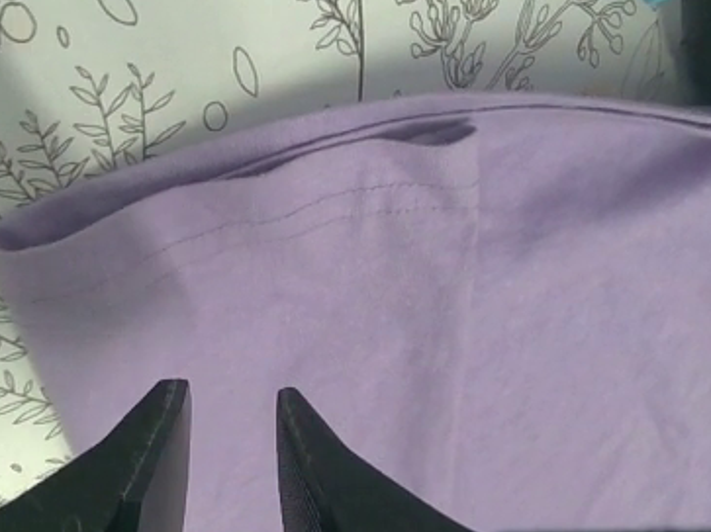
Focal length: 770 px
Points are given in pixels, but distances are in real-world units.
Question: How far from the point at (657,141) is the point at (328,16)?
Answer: Looks like 124mm.

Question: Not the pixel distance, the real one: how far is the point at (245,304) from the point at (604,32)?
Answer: ~123mm

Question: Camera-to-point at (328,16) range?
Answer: Roughly 170mm.

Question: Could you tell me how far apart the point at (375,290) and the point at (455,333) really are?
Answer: I get 35mm.

